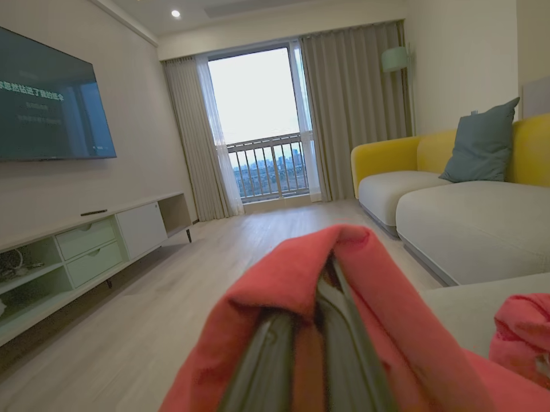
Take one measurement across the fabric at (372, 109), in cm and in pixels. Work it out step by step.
Actual size ~ 119.7 cm
Edge pixels: (312, 118), (408, 104)
Size in the image = sqrt((408 - 312)**2 + (118 - 104)**2) = 97 px
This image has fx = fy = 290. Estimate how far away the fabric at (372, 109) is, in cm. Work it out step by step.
Depth = focal length * actual size / size in the image = 290 * 119.7 / 97 = 357.9 cm
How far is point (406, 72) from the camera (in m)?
3.453
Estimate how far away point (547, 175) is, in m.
1.253
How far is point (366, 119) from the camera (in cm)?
356.5
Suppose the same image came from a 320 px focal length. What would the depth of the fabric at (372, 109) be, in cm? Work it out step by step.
Depth = focal length * actual size / size in the image = 320 * 119.7 / 97 = 394.9 cm
